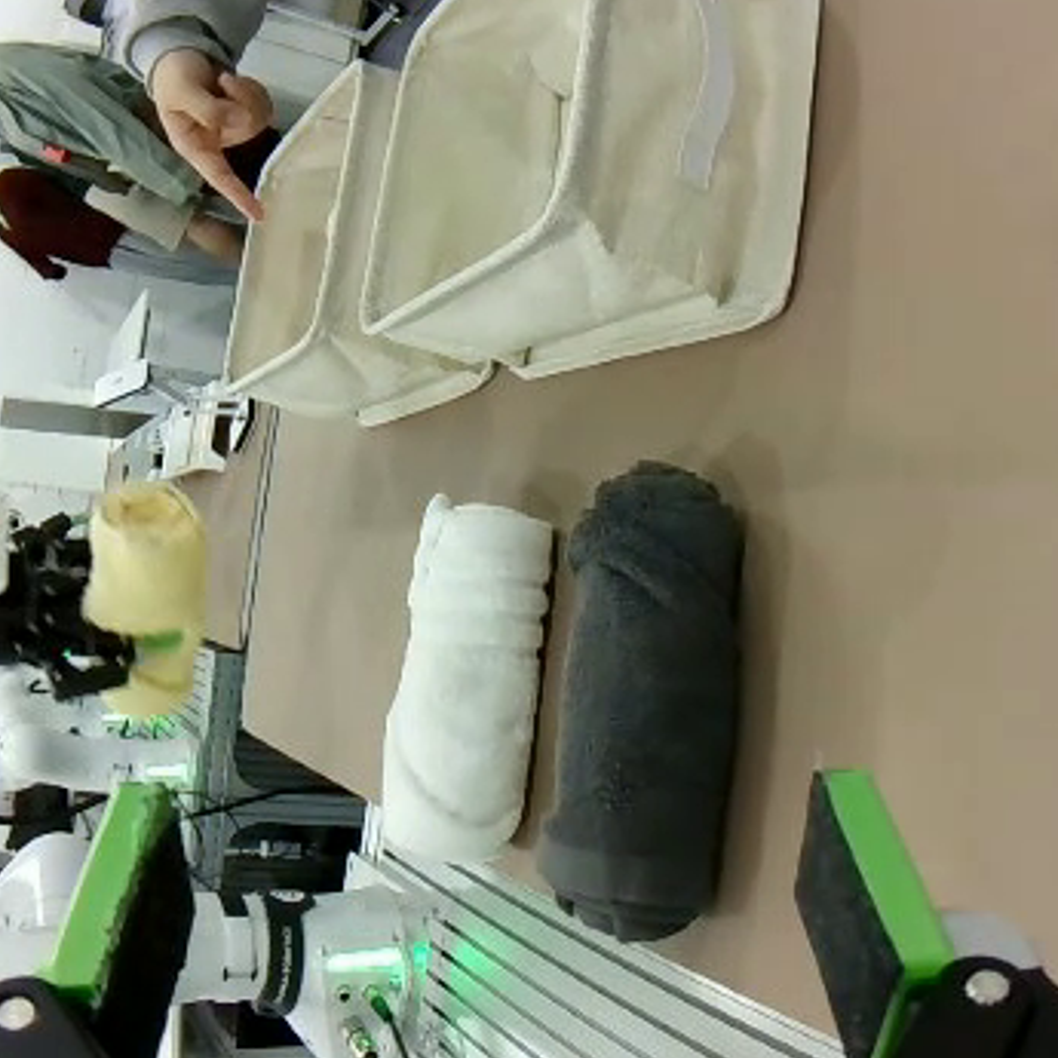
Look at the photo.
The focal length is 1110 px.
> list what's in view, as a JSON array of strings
["dark grey rolled towel", "white rolled towel", "yellow roll", "cream fabric bins", "brown table", "green and black gripper fingers", "white robot arm", "person's pointing hand"]
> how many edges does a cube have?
A cube has 12 edges.
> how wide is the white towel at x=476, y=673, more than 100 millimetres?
no
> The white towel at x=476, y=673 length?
It's about 209 millimetres long.
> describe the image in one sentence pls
A gripper camera looks over a brown table with rolled towels and cream fabric bins, while a person points toward one of the bins and another robot gripper holds a yellow roll in the background.
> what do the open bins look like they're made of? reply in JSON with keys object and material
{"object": "open bins", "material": "fabric"}
